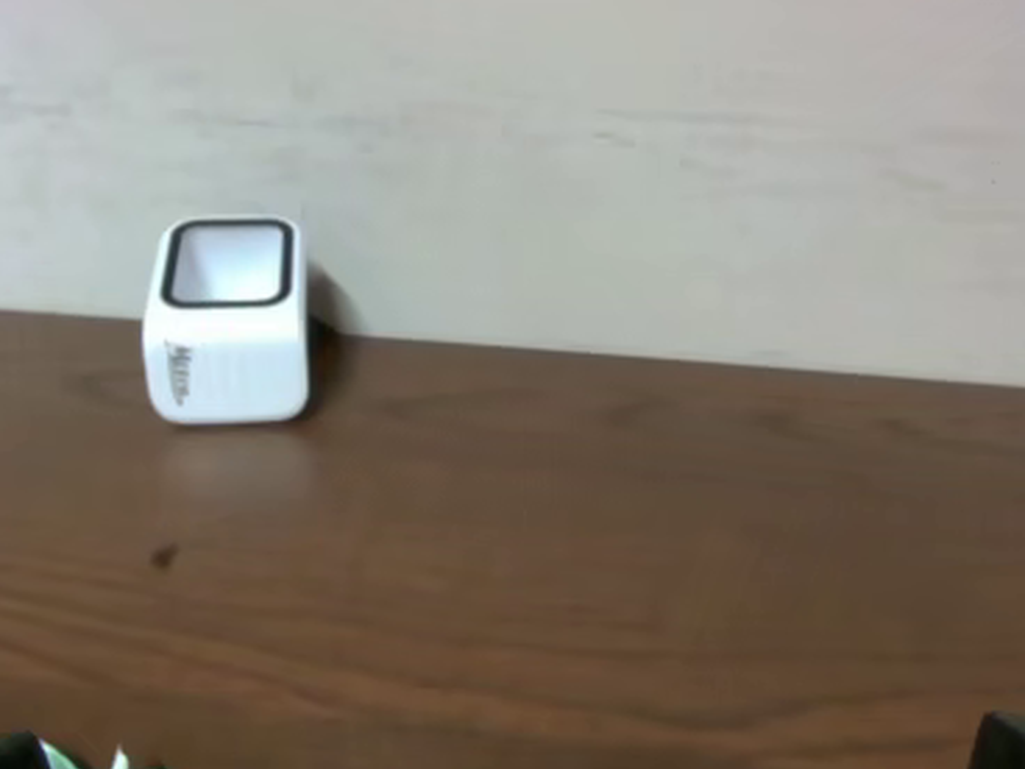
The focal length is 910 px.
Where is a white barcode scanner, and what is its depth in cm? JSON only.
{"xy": [227, 319], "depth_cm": 48.7}
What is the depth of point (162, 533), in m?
0.42
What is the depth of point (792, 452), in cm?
50.7
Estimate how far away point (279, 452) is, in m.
0.49
